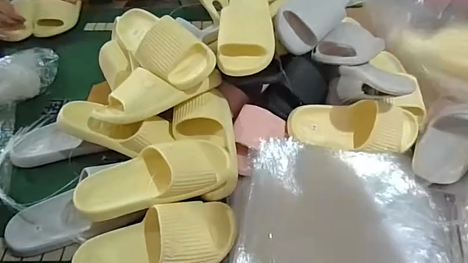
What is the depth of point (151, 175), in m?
0.531
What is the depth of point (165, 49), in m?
0.639
